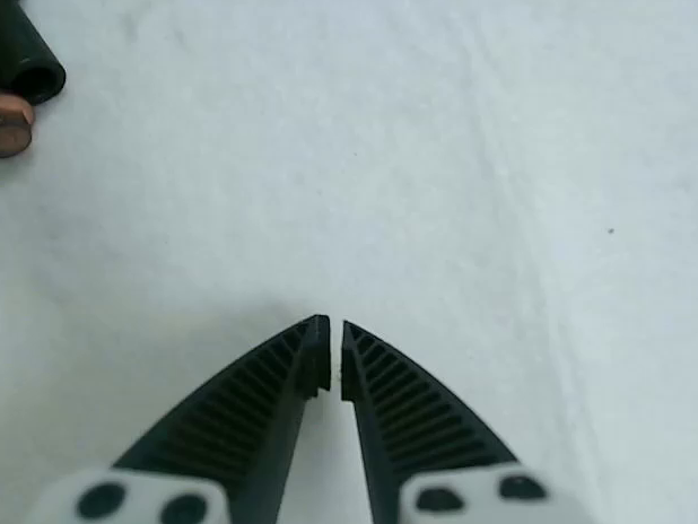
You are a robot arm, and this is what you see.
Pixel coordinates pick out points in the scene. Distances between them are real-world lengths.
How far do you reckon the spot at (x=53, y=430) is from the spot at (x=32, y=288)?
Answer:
About 4.0 cm
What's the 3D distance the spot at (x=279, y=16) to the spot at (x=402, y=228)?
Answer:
About 7.0 cm
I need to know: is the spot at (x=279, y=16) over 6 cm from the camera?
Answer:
Yes
